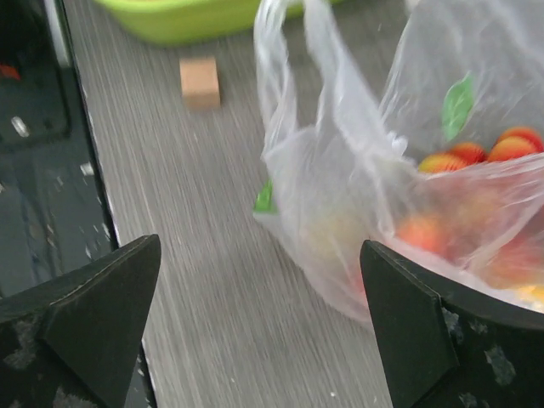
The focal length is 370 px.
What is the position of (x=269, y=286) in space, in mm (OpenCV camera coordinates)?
(-3, 67, 296)

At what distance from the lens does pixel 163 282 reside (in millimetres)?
289

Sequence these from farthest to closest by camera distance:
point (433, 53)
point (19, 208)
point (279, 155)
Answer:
point (19, 208), point (433, 53), point (279, 155)

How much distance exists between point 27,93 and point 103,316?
29.5 cm

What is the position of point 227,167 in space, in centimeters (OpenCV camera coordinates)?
(-3.8, -3.1, 31.5)

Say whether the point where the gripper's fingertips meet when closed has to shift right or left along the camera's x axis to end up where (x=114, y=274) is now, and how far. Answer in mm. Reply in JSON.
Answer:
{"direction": "left", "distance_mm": 40}

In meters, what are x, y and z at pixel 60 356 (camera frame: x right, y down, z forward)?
(-0.046, 0.033, 0.078)

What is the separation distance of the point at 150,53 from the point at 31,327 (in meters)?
0.32

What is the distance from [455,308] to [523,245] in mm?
154

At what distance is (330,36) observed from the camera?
205mm

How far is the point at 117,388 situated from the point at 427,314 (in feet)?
0.30

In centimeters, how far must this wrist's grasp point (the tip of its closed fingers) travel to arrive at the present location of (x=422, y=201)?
10.1

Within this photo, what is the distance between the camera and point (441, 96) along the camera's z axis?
0.948ft

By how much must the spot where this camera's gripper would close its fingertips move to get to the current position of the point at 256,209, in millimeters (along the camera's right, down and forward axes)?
(-7, -13, 153)

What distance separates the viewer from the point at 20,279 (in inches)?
10.93

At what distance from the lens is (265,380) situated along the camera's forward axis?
0.28 meters

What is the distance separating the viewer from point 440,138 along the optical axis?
31.0 cm

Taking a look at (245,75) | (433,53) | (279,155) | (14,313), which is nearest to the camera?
(14,313)

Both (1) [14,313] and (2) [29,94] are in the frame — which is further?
(2) [29,94]

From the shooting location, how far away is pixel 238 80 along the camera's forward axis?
335 mm

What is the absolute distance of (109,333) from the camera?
103 mm

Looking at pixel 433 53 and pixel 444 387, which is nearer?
pixel 444 387

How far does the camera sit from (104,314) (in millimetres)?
100

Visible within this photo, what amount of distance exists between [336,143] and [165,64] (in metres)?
0.21

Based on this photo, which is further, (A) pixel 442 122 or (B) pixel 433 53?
(A) pixel 442 122

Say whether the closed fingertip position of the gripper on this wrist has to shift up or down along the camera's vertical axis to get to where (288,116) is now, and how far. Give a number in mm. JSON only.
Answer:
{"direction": "up", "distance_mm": 70}
